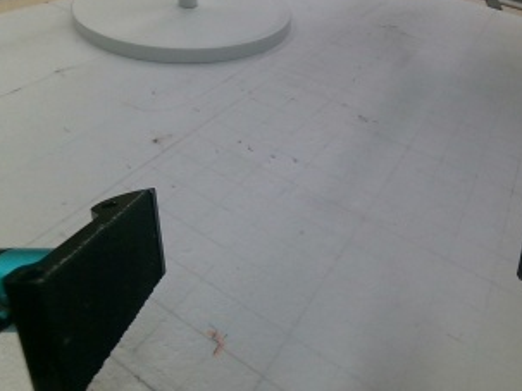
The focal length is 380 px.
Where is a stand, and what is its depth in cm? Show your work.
Pixel: (183, 21)
Opposite edges: (74, 20), (290, 20)
Size in pixels = 290 - 74 = 216 px
True size ~ 19.4 cm
Depth = focal length * true size / size in pixels = 380 * 19.4 / 216 = 34.1 cm
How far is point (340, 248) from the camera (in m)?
0.192
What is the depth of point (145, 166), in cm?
21.9
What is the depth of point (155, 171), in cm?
21.7
